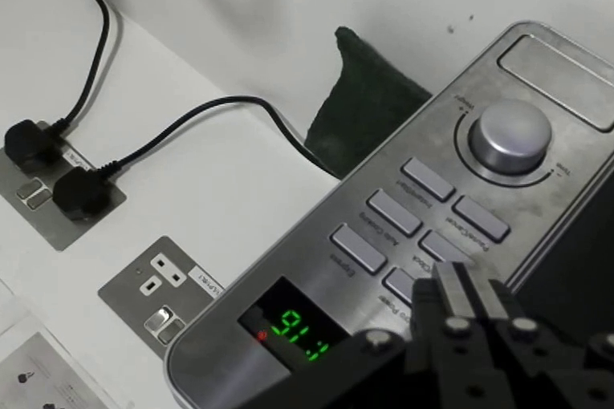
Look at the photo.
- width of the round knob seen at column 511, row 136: 31 millimetres
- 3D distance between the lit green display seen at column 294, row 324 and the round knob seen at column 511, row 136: 116 millimetres
